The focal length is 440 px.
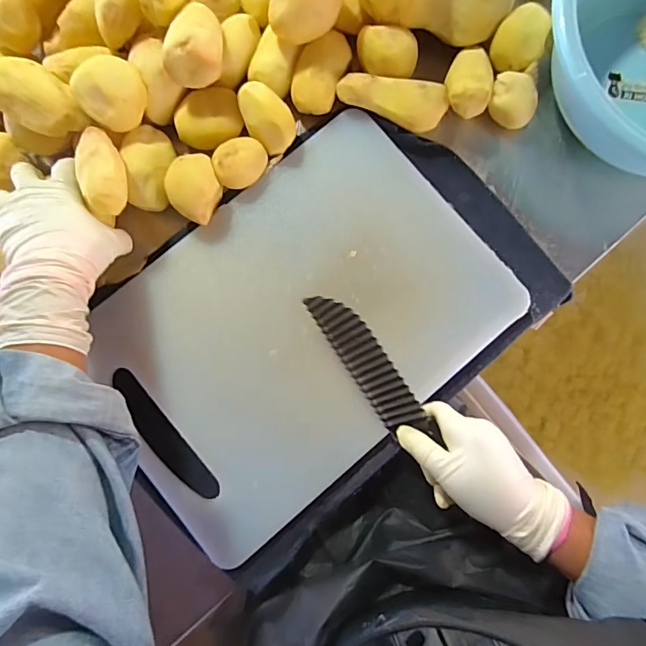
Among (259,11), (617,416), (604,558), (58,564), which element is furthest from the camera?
(617,416)

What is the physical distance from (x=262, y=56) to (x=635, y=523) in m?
0.52

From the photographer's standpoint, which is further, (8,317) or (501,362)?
(501,362)

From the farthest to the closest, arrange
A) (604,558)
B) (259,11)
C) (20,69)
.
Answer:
1. (259,11)
2. (20,69)
3. (604,558)

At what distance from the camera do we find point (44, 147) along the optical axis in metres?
0.45

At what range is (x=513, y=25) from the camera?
41.4cm

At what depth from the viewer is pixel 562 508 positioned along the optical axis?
1.064ft

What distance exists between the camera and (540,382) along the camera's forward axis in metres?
0.94

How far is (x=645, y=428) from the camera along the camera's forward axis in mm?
895

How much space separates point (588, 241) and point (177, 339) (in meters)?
0.43

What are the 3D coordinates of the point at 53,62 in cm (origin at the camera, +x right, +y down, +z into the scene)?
(-24.5, -24.0, 41.7)

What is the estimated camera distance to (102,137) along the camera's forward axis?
40.8 centimetres

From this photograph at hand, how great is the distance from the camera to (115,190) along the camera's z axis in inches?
15.75

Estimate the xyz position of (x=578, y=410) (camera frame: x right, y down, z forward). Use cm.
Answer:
(54.9, 18.7, 91.9)

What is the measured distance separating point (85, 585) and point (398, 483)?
0.30 m

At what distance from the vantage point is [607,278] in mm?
915

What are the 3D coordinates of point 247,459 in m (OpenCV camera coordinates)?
(-0.070, 0.129, 0.434)

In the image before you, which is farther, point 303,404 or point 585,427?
point 585,427

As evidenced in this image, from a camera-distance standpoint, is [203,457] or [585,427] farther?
[585,427]

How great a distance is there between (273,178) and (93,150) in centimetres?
15.8

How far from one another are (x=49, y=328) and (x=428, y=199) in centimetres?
34.2

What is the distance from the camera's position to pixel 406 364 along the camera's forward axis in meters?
0.43

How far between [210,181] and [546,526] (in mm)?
402
